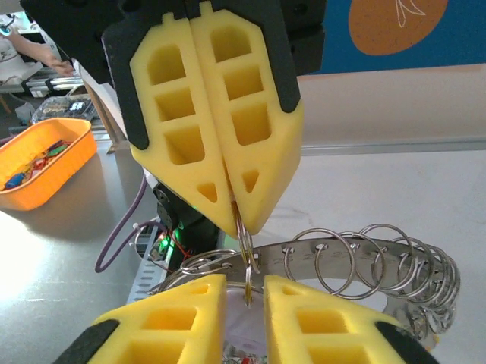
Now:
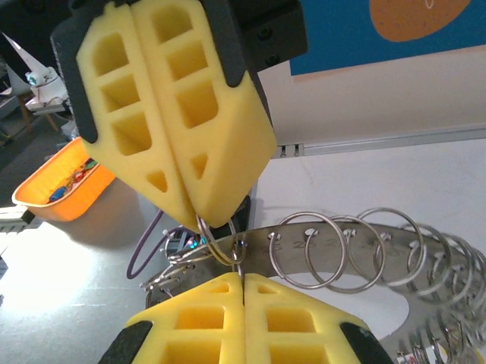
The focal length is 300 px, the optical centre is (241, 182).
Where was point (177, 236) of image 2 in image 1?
[148, 231]
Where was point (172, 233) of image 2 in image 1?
[143, 228]
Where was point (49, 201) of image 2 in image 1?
[5, 188]
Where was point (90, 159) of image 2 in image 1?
[54, 146]
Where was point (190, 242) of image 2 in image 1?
[162, 237]
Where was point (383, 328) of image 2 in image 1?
hidden
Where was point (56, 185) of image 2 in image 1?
[13, 171]
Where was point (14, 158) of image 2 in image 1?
out of view
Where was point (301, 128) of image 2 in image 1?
hidden
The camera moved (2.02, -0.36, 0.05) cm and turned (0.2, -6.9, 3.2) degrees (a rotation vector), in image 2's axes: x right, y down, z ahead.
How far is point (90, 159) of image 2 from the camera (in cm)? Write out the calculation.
Match in image 1: (54, 146)
Lens distortion: small
With the camera's turn undone = (54, 146) rotated by (-0.2, 6.9, -3.2) degrees = (99, 158)
Shift in x = 99 - 90 = 9 px, too small to triangulate
Estimated depth ≈ 75.8 cm
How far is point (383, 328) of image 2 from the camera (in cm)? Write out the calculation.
Match in image 1: hidden, so can't triangulate
Estimated depth ≈ 34.8 cm
